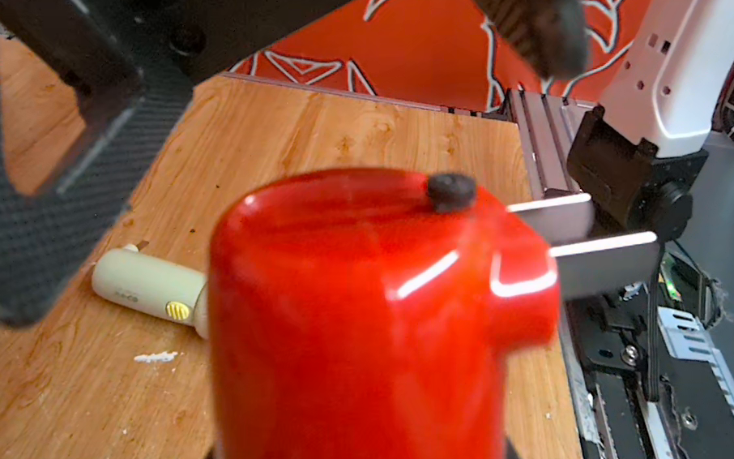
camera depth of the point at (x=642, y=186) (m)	0.394
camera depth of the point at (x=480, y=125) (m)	0.658
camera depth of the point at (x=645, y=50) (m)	0.361
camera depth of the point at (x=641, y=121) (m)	0.376
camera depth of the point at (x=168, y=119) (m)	0.112
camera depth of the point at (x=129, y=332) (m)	0.406
